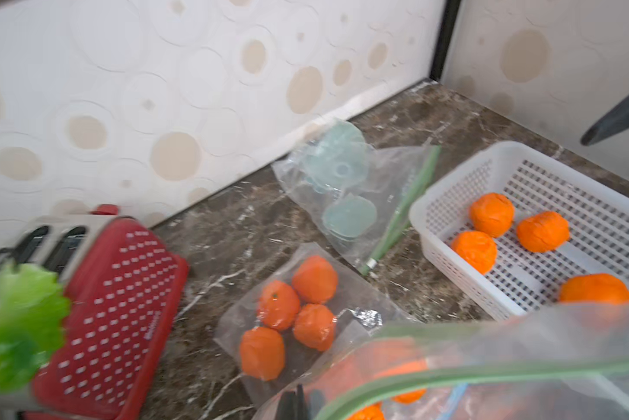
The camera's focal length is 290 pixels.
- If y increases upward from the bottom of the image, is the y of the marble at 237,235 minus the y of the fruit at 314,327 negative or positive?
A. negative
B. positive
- B
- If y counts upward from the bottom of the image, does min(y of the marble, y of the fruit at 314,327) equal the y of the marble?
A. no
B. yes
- A
